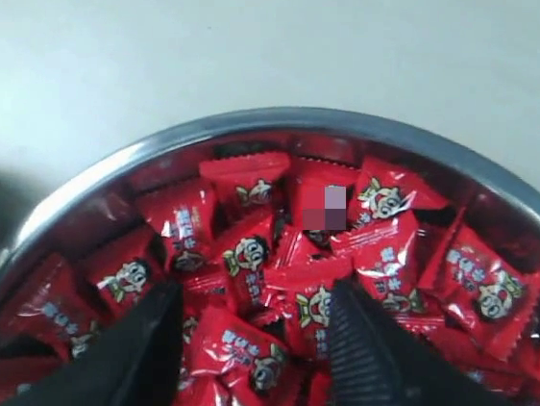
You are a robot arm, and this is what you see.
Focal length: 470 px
Estimate the camera's range to the spot at pixel (x=463, y=310). (in cm)
Answer: about 15.4 centimeters
Does the spot at pixel (x=375, y=55) lie farther from the camera than the spot at pixel (x=516, y=356)? Reply YES or NO.
Answer: YES
As seen in the photo, which lies farther from the camera: the spot at pixel (x=276, y=133) or the spot at pixel (x=405, y=86)?
Answer: the spot at pixel (x=405, y=86)
From where this photo was taken, how far away is the spot at pixel (x=256, y=341)? (in cm)
Answer: about 16.0 centimeters
depth from camera for the spot at pixel (x=250, y=134)
(in cm)
Answer: about 15.6 centimeters
